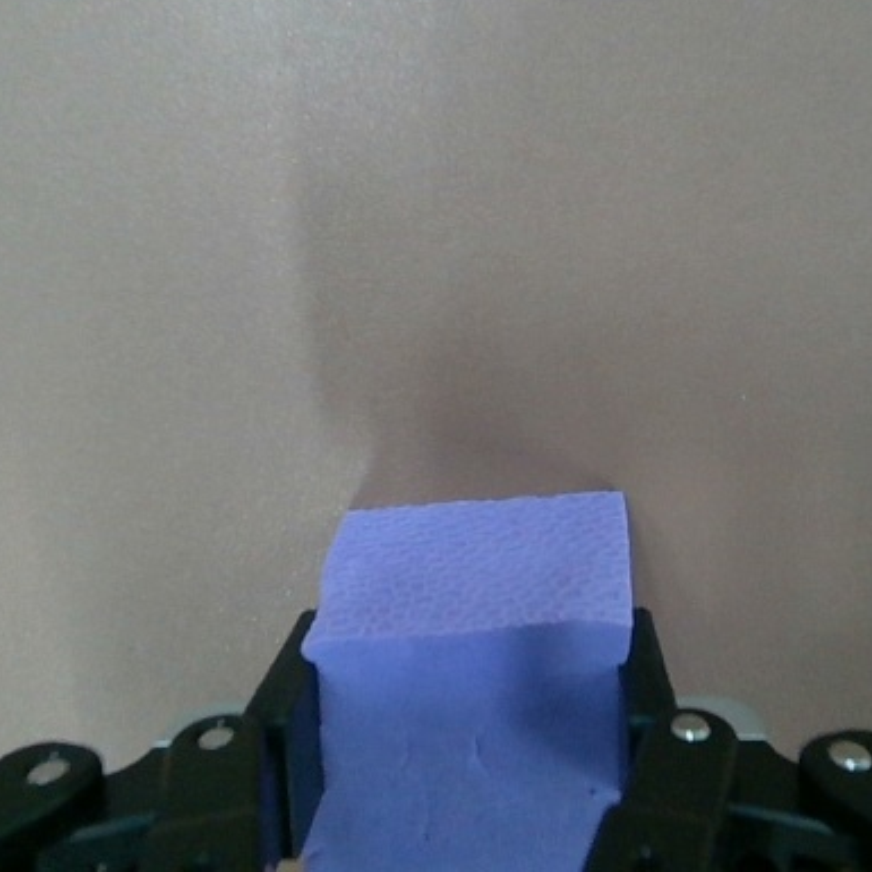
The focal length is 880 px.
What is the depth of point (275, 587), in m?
0.195
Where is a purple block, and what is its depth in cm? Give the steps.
Position in the image: (474, 621)
Opposite edges: (322, 681), (617, 681)
Size in the image = 617 - 322 = 295 px
Real size ≈ 4.4 cm
Depth = focal length × real size / size in the image = 880 × 4.4 / 295 = 13.1 cm
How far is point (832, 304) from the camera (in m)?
0.185
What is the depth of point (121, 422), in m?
0.188
